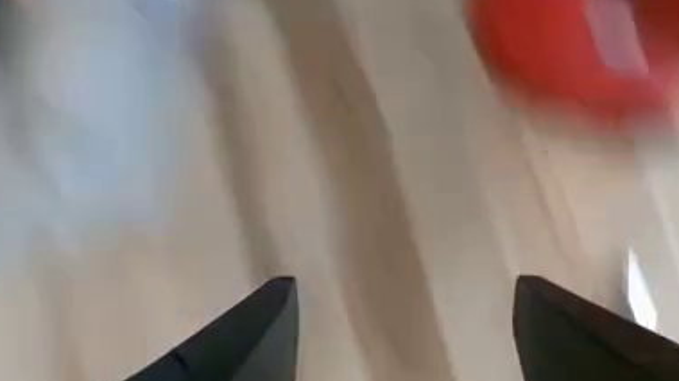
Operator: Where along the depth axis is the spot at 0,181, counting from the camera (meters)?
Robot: 0.288 meters
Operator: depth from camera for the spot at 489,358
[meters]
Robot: 0.289 meters
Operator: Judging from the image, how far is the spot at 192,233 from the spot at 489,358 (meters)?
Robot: 0.161 meters
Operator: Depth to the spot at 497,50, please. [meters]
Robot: 0.305 meters
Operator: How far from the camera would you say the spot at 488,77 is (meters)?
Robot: 0.309 meters
